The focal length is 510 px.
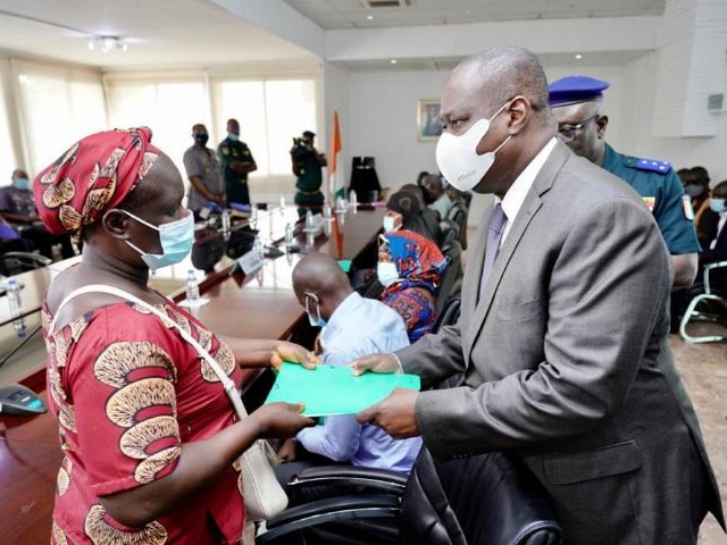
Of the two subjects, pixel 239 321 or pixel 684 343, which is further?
pixel 684 343

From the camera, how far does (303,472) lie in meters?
1.48

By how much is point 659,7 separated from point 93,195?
8007 mm

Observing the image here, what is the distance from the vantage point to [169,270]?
3.33 m

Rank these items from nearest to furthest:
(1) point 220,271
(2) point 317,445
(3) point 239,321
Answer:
(2) point 317,445, (3) point 239,321, (1) point 220,271

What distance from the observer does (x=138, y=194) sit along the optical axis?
2.92 ft

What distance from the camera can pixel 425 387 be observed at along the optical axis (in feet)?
4.54

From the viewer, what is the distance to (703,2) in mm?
5305

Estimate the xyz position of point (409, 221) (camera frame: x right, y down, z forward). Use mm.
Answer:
(336, -370, 3744)

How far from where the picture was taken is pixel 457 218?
16.8ft

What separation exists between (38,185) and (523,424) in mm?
916

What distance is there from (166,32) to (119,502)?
6.59 metres

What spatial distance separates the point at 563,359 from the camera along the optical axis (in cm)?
85

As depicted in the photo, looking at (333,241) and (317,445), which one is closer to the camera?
(317,445)

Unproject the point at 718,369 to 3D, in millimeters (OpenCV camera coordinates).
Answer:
(2483, 680, 3593)

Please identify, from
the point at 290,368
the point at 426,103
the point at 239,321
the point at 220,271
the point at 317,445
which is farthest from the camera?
the point at 426,103

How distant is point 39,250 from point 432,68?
22.5ft

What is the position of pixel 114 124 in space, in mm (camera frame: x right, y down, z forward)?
(-4734, -2814, 9697)

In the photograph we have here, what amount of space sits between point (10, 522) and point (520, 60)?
1.39 meters

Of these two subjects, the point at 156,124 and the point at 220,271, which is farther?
the point at 156,124

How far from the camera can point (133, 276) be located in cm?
96

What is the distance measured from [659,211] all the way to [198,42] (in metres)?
6.47

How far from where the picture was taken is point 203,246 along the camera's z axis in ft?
13.1
